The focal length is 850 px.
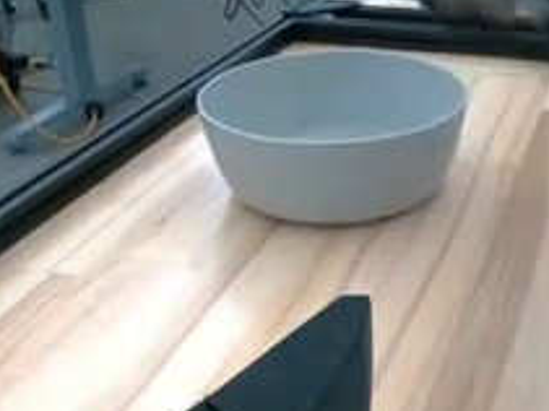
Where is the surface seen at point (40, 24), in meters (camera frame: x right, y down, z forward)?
(-1.035, -0.822, 4.036)

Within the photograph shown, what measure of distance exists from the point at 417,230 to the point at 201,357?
14.9cm

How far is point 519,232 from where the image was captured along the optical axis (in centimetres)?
45.5

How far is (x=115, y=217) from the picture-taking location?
0.50 m

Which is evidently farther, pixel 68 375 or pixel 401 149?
pixel 401 149

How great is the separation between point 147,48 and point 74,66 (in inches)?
20.14

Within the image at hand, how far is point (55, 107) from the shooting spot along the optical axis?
3376 millimetres

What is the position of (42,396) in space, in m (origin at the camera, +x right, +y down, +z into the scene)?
(-0.092, 0.078, 0.366)

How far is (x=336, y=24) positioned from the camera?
2.605 feet

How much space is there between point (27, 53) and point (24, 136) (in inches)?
28.42

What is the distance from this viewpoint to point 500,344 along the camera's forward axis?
1.209 ft

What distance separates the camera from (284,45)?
786 mm

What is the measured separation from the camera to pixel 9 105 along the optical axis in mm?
3506

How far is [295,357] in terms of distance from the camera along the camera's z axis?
3.44 inches

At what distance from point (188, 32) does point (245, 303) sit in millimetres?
3677

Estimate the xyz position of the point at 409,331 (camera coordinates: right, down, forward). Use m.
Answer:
(0.063, 0.058, 0.384)

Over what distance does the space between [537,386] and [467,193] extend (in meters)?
0.18

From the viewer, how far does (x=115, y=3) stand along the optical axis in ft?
14.75

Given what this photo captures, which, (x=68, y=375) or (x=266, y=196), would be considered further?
(x=266, y=196)

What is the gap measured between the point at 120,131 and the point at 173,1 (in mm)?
4084

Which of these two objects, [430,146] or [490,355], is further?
[430,146]
